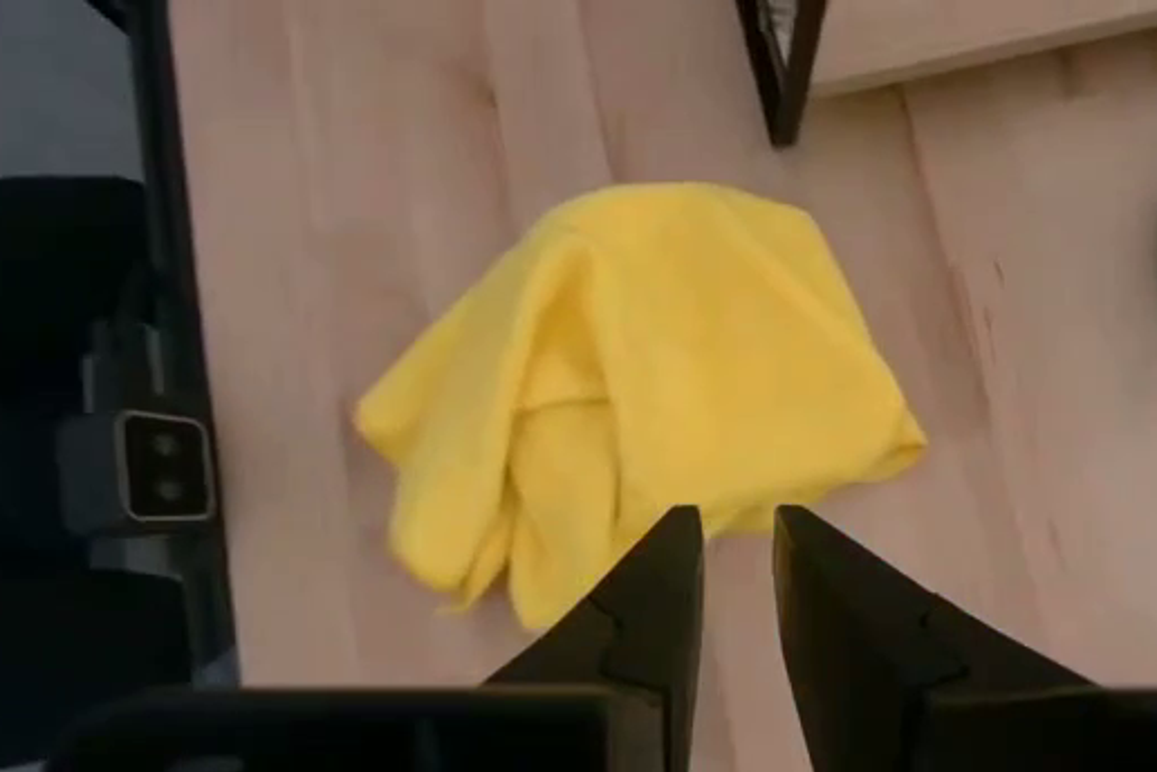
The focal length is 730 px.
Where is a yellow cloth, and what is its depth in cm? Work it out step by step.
Location: (637, 384)
Edge pixels: (397, 485), (849, 285)
Apparent size = √((849 − 397)² + (485 − 285)²) = 494 px
True size ≈ 19.7 cm
Depth = focal length × true size ÷ apparent size = 730 × 19.7 ÷ 494 = 29.1 cm
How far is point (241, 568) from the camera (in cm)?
30.9
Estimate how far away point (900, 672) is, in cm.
6.2
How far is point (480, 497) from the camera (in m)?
0.271
